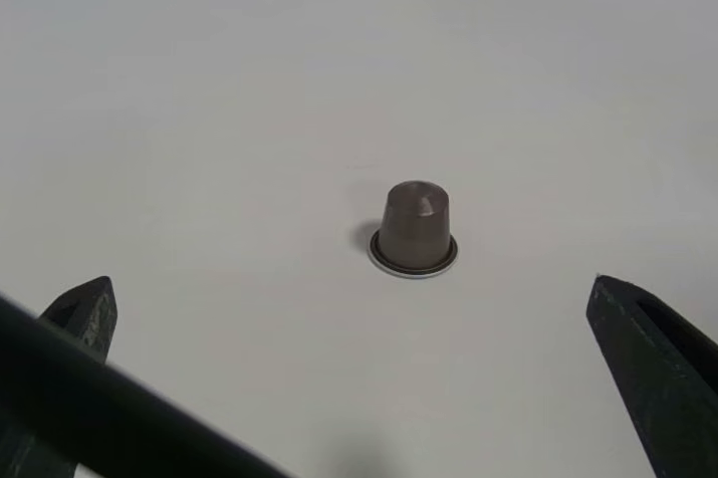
Does the coffee capsule at (414, 227) stretch wider than 2 in?
No.
How far into the scene is the coffee capsule at (414, 227), counting from the camera? Tell me briefly.
The distance between the lens and the coffee capsule at (414, 227) is 11 in.
